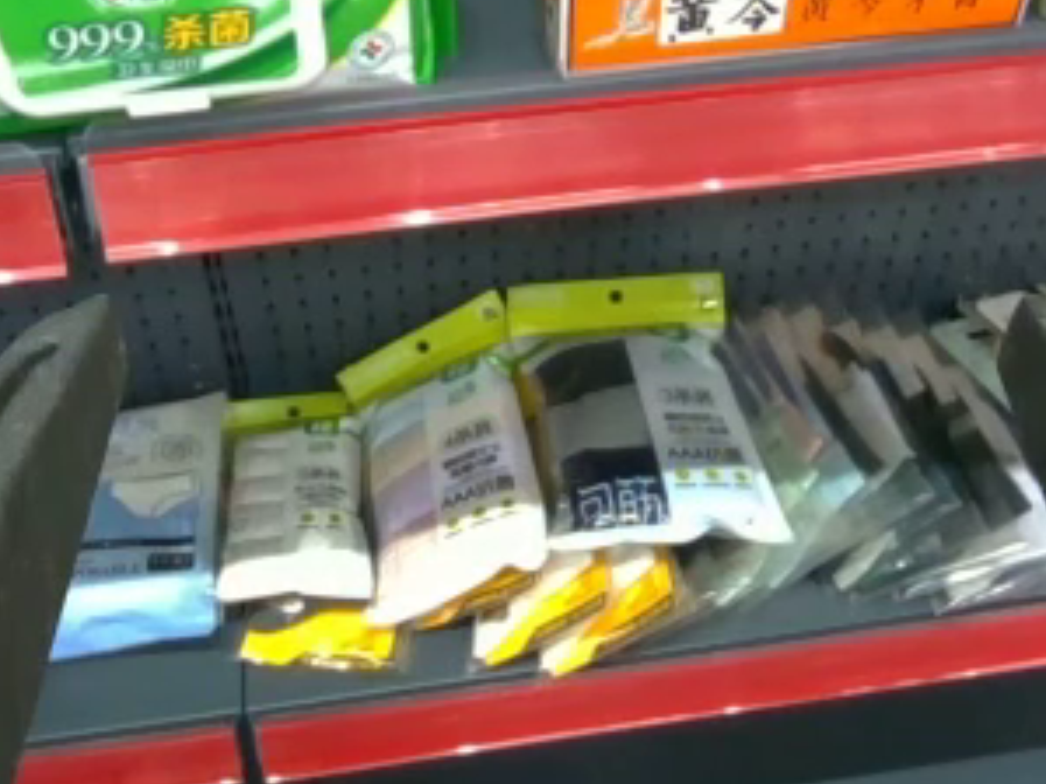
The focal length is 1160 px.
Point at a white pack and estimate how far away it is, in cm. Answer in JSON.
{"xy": [299, 551], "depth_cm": 73.1}
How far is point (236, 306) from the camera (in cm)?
82.8
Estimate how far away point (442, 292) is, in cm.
84.8
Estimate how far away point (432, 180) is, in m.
0.43
